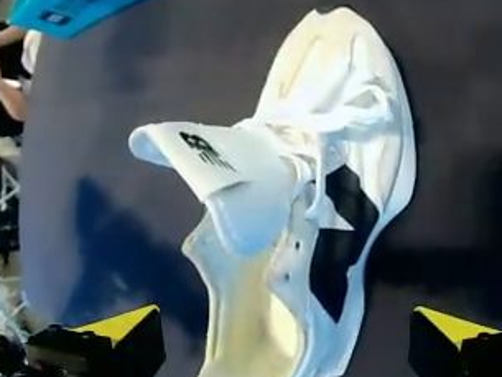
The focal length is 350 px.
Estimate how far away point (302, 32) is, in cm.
22.1
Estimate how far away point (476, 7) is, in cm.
21.0
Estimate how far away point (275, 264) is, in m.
0.17
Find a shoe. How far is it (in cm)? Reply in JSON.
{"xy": [300, 185], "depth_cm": 17.2}
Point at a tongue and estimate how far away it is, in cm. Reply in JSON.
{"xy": [234, 168], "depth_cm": 13.3}
